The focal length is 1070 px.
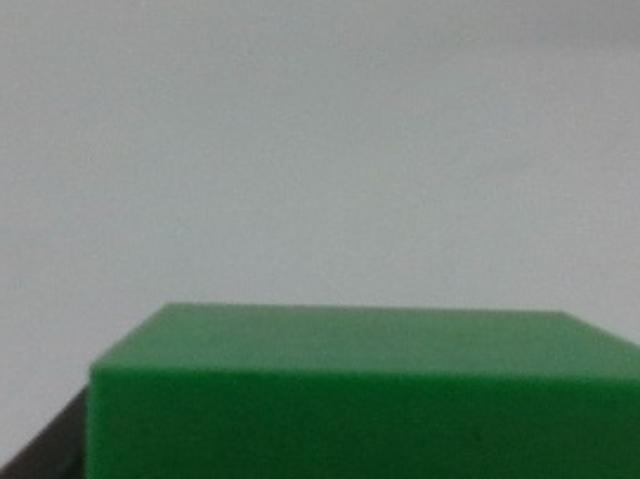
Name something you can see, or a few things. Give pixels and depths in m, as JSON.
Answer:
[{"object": "green cube", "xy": [397, 461], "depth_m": 0.093}]

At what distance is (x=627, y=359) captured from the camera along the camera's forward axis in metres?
0.18

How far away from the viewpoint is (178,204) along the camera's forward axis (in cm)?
23.7

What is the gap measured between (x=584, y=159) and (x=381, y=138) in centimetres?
4.6

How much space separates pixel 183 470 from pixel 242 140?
150 mm

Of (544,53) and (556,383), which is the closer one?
(556,383)

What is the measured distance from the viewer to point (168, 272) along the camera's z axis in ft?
0.78

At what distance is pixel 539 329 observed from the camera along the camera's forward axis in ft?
0.62

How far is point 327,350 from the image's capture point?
0.14 m

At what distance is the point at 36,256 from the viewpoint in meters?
0.24

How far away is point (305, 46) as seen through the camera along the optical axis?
23.8 centimetres

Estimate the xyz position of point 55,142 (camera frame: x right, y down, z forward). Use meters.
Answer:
(-0.059, -0.021, 0.236)

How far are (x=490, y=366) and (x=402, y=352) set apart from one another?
0.05 m

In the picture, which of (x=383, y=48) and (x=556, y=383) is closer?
(x=556, y=383)

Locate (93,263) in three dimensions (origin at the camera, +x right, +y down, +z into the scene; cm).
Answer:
(-5.0, 0.5, 23.7)

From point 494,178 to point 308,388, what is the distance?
0.507 feet

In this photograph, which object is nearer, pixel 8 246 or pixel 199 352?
pixel 199 352

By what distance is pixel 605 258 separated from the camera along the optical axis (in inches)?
9.52
